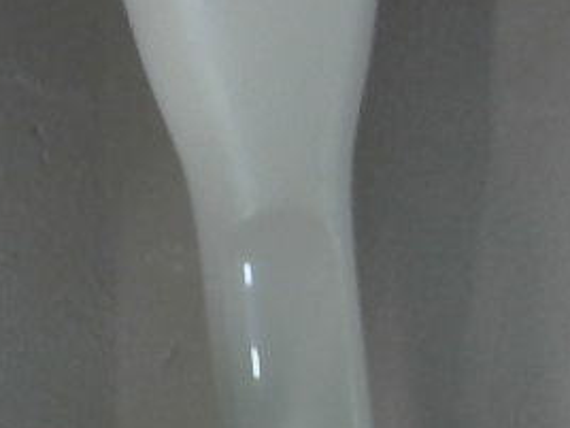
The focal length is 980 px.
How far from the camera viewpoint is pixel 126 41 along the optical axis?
0.616ft

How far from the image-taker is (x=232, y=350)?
143 mm

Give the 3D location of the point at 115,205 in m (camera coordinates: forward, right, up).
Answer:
(0.196, -0.034, 0.002)

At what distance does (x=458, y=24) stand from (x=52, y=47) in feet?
0.252

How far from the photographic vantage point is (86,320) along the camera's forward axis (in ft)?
0.659

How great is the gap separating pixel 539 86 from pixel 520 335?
0.171 feet

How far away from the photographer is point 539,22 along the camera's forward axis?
0.197m

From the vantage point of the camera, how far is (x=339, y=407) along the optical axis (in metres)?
0.151

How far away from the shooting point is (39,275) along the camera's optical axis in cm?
19.7

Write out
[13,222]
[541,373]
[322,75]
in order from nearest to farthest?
[322,75], [13,222], [541,373]

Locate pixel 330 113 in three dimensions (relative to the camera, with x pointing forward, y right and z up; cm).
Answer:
(14.4, 0.6, 1.4)

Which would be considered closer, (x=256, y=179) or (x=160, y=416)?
(x=256, y=179)

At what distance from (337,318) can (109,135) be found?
0.067 m

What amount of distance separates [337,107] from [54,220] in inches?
2.97

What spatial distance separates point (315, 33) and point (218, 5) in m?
0.014

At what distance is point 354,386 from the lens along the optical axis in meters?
0.154

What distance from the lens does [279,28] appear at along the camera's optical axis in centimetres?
13.8

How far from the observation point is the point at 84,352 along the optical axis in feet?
0.665

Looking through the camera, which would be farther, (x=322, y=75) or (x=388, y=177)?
(x=388, y=177)

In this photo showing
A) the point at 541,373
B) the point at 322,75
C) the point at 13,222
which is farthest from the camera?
the point at 541,373

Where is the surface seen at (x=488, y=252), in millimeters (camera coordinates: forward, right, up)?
(208, 41, -8)

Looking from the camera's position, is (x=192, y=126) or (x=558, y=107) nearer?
(x=192, y=126)
